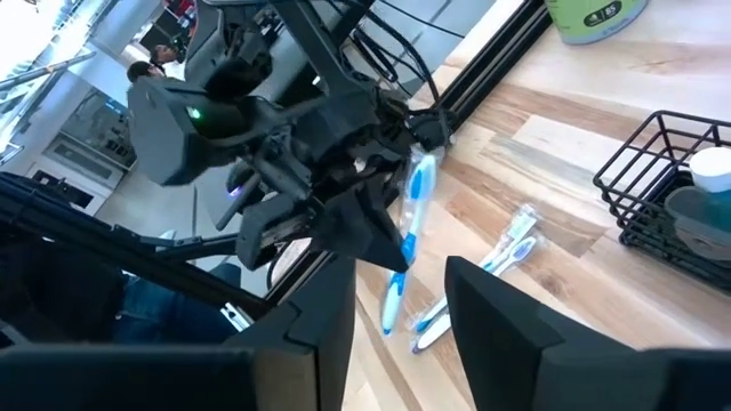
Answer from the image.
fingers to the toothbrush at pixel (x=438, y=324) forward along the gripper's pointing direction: 9.8 inches
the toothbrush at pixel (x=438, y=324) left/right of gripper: right
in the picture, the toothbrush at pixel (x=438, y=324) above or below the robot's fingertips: below
